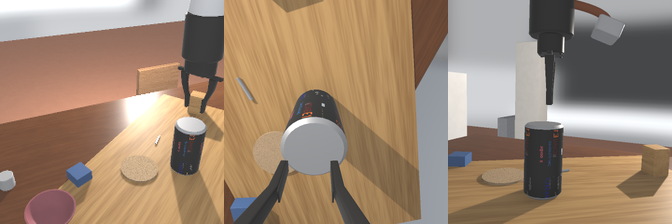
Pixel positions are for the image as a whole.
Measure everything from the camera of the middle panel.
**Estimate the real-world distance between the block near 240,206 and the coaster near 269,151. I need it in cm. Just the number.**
12.4

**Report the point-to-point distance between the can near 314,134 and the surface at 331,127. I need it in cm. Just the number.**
1.7

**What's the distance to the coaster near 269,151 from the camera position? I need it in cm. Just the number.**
29.3

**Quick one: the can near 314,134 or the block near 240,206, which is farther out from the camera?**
block

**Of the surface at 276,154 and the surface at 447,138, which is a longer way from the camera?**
surface at 447,138

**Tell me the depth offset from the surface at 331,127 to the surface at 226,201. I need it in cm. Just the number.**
17.2

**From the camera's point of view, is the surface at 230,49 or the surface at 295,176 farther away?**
surface at 295,176

